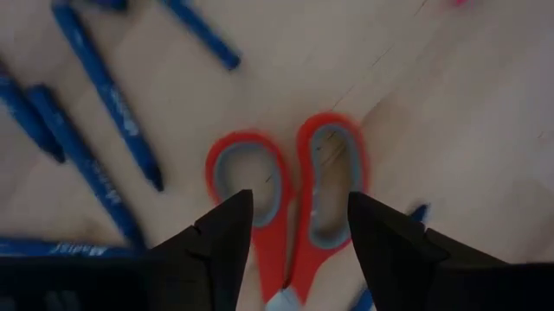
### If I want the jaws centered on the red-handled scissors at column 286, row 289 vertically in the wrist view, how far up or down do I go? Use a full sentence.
Seen from the wrist camera, the red-handled scissors at column 286, row 289 sit off the gripper axis vertically, at 65 millimetres down.

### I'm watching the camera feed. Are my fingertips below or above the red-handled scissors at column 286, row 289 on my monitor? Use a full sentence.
The fingertips appear above the red-handled scissors at column 286, row 289 in the camera image.

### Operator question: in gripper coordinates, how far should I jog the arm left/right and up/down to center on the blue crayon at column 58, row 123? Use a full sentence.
To line the gripper up with the blue crayon at column 58, row 123 in its own frame, it should move 108 millimetres to the left and 27 millimetres up.

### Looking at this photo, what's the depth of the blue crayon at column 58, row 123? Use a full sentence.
The z-distance from the camera to the blue crayon at column 58, row 123 is 123 millimetres.

